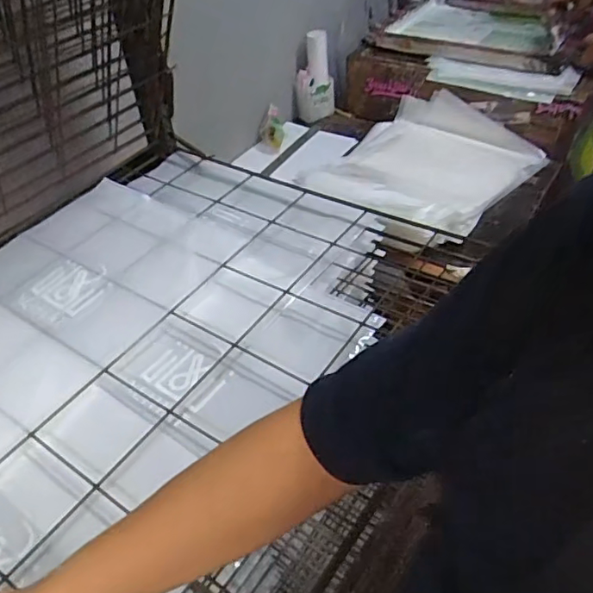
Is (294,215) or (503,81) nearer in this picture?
(294,215)

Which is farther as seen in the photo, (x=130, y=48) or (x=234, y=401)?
(x=130, y=48)

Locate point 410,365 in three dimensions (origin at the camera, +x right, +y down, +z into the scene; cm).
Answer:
(13.6, 8.1, 68.2)

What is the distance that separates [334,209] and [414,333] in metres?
0.242

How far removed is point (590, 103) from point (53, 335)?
1125 mm

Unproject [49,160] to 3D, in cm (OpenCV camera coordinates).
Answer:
(-35.3, -19.4, 82.0)

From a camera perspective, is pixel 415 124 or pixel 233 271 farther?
pixel 415 124

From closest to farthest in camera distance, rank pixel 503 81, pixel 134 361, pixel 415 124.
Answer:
pixel 134 361 < pixel 503 81 < pixel 415 124

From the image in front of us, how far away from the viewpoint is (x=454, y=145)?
1313mm

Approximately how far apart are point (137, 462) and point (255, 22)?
1.183 meters

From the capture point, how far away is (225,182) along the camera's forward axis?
89.7 cm

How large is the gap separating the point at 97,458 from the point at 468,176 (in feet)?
3.144

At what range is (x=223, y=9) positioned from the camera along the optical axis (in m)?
1.332

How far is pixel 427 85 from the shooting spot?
134.8cm

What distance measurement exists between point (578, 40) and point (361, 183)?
1.976ft

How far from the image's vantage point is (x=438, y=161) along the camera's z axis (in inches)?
49.73

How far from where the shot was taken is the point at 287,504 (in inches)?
15.83

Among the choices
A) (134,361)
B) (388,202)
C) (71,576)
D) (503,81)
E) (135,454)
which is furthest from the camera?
(503,81)

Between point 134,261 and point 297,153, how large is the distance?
0.707 meters

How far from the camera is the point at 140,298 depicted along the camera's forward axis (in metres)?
0.703

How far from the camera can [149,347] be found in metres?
0.664

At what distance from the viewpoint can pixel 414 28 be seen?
1.483 meters

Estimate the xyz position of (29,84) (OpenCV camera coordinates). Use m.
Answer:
(-0.341, -0.272, 0.734)
